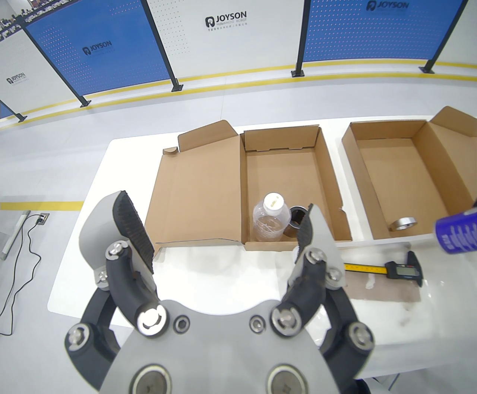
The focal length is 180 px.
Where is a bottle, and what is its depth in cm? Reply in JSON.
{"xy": [272, 215], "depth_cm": 28.4}
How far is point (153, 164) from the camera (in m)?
0.592
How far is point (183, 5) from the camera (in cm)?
155.3
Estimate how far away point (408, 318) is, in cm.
31.1
